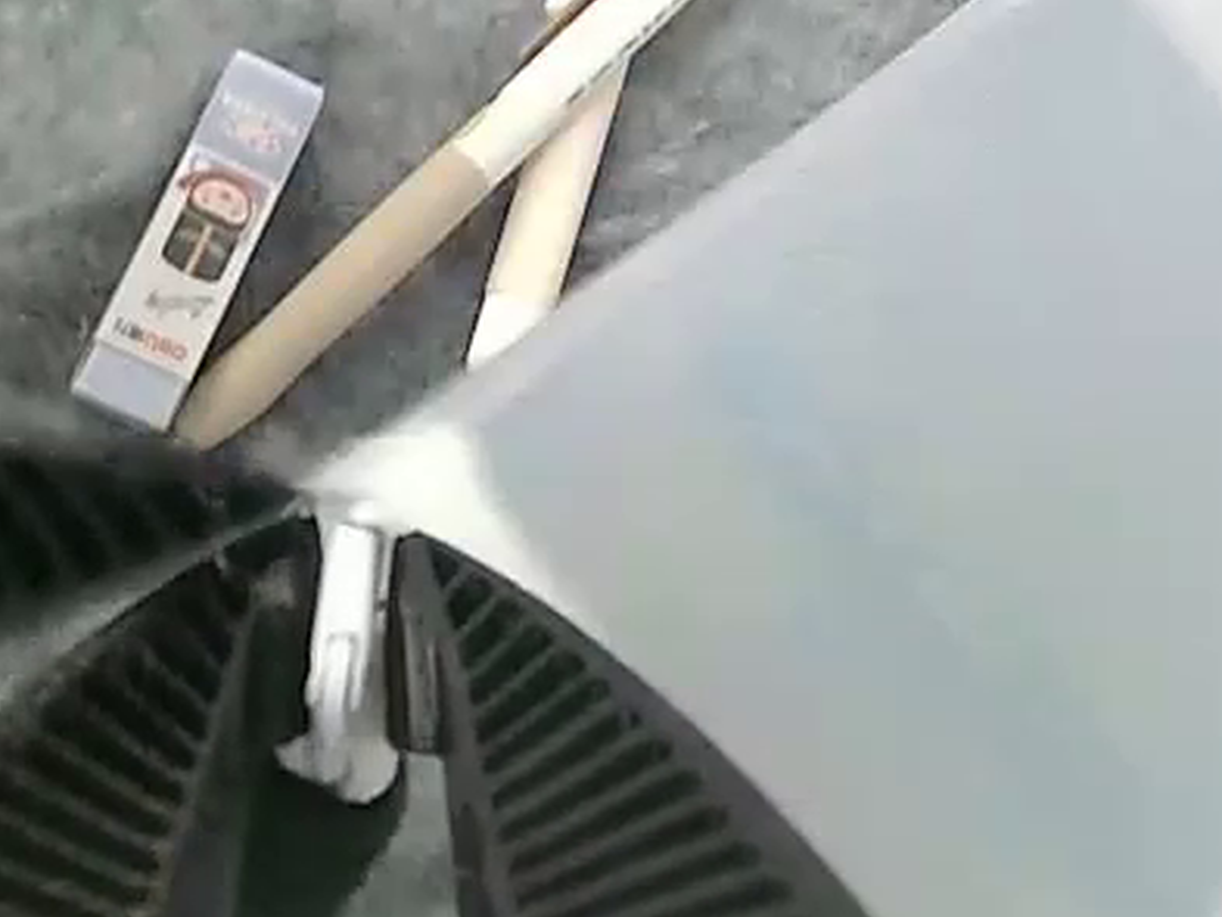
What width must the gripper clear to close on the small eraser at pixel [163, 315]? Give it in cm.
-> 1.6 centimeters
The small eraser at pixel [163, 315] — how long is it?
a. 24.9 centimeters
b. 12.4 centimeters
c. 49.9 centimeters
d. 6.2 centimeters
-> d
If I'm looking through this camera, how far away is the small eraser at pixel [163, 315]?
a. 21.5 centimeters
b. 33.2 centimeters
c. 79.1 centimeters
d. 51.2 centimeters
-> a
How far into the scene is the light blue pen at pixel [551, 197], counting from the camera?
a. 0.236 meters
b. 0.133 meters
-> a
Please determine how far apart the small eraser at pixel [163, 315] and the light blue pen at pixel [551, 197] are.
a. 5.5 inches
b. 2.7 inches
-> b
